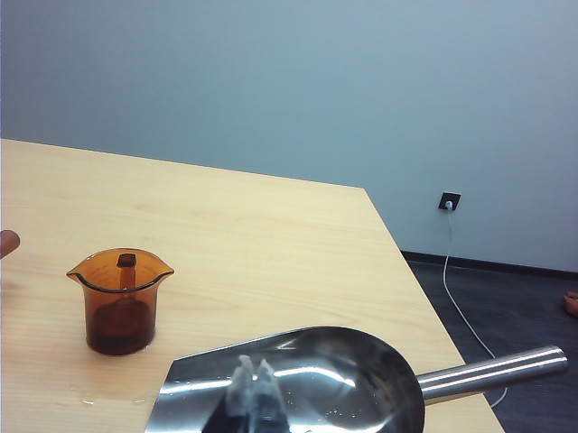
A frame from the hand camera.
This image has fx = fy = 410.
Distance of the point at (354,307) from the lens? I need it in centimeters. approx. 41.2 cm
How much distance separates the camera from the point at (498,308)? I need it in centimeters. approx. 191.0 cm
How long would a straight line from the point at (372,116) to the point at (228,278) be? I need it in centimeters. approx. 145.2 cm
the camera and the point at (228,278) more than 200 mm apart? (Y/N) Y
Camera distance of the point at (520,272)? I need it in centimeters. approx. 218.4 cm
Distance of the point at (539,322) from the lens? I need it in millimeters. approx. 1867 mm
